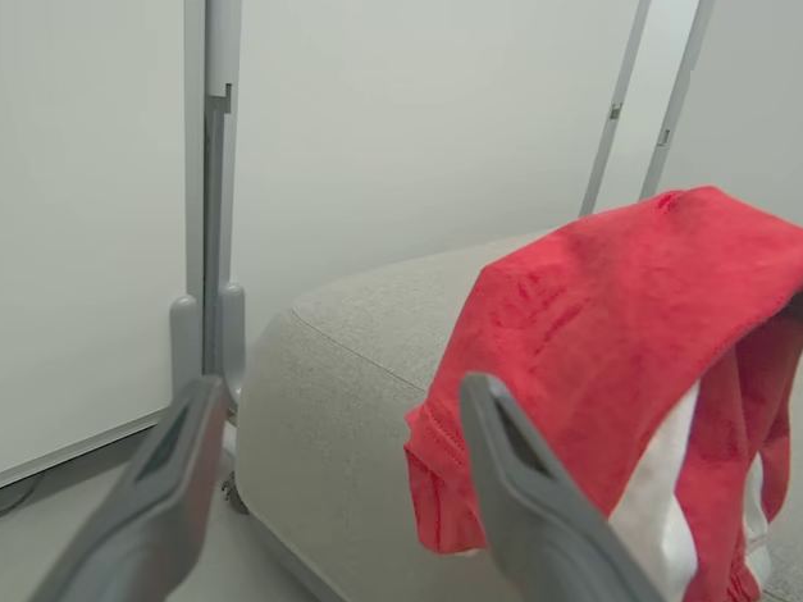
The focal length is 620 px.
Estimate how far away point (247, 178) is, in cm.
81.7
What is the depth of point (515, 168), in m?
1.26
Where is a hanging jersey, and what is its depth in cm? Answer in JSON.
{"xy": [632, 317], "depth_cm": 17.8}
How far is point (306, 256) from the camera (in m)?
0.96
